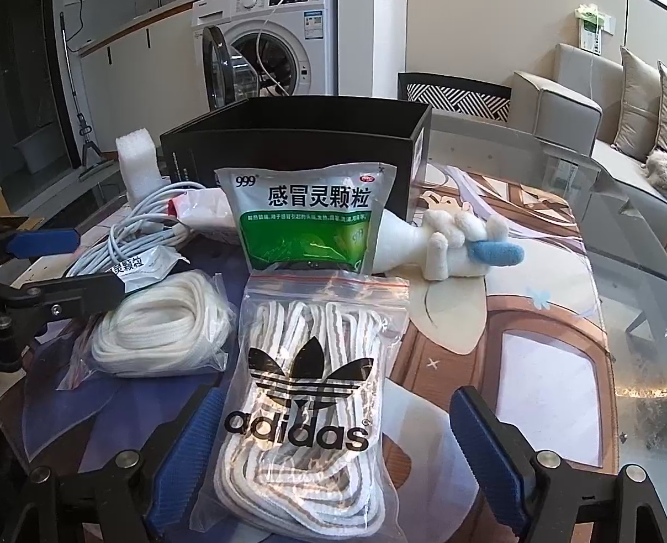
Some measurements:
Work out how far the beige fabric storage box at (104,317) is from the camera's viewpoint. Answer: Not in the image
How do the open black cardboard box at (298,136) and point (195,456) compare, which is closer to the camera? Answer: Point (195,456)
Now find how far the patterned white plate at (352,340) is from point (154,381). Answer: Patterned white plate not found
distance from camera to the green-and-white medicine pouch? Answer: 160mm
